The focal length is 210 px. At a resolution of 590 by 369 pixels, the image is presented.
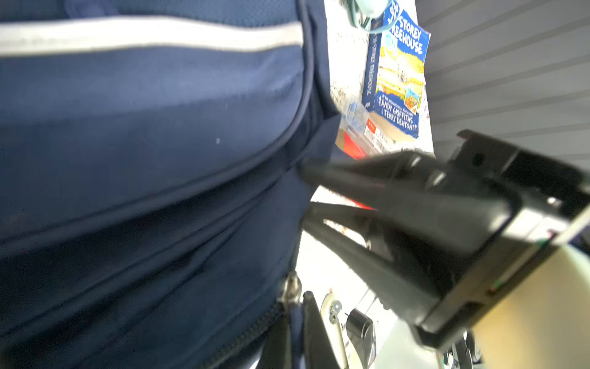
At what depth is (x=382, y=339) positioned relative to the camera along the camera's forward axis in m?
0.37

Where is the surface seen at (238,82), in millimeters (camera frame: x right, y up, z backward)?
(-22, 37, -81)

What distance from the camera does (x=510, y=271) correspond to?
79 mm

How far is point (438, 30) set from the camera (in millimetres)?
493

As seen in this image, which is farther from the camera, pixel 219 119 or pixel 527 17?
pixel 527 17

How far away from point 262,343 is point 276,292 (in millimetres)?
20

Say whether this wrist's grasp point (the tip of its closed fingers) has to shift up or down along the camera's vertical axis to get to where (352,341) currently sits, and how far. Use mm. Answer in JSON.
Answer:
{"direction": "down", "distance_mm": 125}

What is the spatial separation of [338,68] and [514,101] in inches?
17.34

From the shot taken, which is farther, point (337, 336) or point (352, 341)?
point (337, 336)

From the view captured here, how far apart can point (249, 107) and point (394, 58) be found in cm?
35.6

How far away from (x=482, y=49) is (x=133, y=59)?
649 mm

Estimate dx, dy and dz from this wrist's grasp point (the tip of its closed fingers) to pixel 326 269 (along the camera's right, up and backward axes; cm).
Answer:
(4.4, -5.6, -18.3)

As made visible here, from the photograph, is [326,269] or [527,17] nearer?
[326,269]

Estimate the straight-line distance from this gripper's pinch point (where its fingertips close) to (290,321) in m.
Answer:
0.02

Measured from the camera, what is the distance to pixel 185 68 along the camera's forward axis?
2.71 inches

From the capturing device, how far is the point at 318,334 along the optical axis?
68 mm

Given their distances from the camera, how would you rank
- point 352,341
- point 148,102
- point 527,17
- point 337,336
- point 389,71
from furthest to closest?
1. point 527,17
2. point 389,71
3. point 337,336
4. point 352,341
5. point 148,102

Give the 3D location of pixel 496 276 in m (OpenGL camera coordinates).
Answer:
(0.079, -0.034, -0.080)

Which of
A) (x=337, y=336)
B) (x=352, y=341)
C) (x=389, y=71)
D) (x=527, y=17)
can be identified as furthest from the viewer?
(x=527, y=17)

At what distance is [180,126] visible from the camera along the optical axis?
0.07 m

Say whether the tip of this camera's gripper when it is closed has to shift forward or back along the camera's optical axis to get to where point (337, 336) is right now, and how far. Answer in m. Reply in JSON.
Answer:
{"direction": "forward", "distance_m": 0.185}

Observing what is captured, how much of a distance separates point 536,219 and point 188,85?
123mm

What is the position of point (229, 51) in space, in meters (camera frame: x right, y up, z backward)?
(-0.025, 0.048, -0.080)

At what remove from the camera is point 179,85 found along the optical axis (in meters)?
0.07

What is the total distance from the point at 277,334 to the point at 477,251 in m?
0.08

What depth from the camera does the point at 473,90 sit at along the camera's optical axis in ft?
1.59

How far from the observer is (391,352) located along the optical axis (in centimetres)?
39.7
